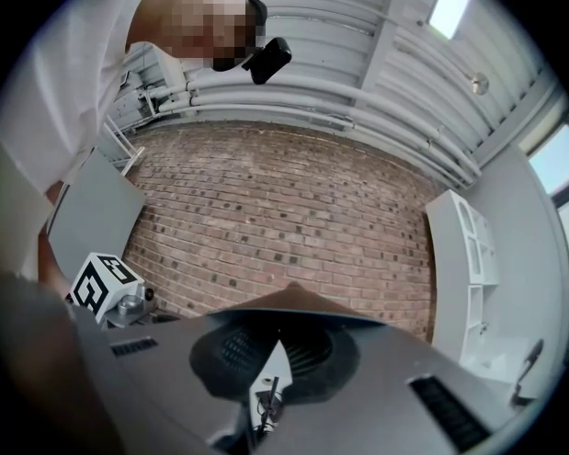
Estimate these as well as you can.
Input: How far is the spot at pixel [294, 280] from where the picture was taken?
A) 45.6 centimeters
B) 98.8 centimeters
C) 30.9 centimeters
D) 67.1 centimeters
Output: D
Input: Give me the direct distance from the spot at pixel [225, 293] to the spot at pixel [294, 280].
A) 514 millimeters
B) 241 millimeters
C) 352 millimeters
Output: C
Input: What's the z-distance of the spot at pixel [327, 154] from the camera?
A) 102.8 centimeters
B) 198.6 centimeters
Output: A
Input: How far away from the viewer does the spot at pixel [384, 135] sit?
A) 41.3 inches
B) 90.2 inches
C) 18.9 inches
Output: A
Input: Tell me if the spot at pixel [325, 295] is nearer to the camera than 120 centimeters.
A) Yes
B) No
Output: A
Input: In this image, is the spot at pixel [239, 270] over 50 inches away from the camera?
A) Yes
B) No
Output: B
